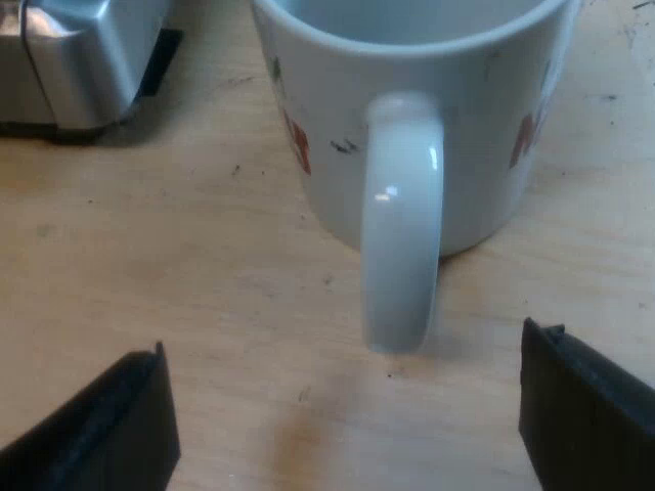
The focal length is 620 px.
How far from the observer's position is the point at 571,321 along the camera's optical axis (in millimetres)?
195

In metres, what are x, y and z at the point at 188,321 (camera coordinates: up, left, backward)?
(-0.022, 0.049, -0.207)

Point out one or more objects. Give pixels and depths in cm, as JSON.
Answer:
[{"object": "mug", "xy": [409, 113], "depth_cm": 13.4}, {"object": "loop handle", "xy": [401, 225], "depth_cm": 12.8}]

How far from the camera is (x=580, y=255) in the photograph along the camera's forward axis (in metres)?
0.20

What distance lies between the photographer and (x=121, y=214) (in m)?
0.23

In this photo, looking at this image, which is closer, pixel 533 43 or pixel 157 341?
pixel 533 43

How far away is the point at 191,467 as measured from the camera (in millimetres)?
184

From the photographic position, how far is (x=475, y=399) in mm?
186

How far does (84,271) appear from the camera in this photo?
22.0cm

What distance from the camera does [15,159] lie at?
0.25 meters

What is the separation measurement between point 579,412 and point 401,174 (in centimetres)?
5.9

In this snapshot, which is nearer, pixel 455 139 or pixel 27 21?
pixel 455 139

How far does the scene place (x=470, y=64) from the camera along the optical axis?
0.423 feet

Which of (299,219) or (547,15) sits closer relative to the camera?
(547,15)

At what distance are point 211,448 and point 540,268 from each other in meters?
0.12

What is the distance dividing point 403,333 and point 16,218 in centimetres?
16.4

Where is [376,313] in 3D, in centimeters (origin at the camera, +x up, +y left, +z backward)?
(-1.3, -0.9, -13.9)

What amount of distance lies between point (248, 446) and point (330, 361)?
0.04m
